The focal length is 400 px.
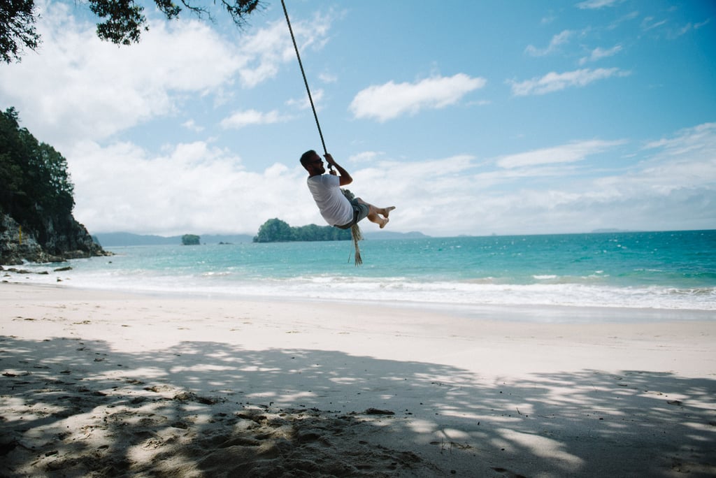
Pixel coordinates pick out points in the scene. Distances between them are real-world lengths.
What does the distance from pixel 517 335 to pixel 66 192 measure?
5936cm

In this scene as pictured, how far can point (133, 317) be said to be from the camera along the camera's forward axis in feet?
28.1

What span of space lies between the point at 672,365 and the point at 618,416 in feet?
9.63

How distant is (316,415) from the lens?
10.3 feet

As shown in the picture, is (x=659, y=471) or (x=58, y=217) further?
(x=58, y=217)

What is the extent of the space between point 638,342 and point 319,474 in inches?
284

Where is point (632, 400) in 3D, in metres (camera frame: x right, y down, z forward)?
(2.58, 1.52, 3.72)

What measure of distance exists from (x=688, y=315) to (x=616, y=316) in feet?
5.59

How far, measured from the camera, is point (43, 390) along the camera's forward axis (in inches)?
133

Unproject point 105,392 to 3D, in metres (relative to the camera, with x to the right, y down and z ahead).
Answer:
(-2.24, 1.36, 3.52)

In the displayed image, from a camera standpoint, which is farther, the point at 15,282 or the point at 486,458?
the point at 15,282

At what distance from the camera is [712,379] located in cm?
454

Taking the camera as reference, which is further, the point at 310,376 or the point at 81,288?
the point at 81,288

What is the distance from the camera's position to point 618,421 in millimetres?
3102

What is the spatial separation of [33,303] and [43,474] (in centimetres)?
1052

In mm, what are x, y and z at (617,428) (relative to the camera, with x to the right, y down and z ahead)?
(1913, 1402, 2928)

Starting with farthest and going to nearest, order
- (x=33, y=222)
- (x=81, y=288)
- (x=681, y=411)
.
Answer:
(x=33, y=222) > (x=81, y=288) > (x=681, y=411)

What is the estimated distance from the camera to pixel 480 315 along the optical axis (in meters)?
10.4

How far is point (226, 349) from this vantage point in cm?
596

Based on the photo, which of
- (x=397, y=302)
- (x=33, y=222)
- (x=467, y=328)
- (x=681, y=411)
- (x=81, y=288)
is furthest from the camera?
(x=33, y=222)

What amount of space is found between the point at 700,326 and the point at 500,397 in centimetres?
753

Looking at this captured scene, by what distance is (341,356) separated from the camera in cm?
571

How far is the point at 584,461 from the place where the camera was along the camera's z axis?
93.7 inches
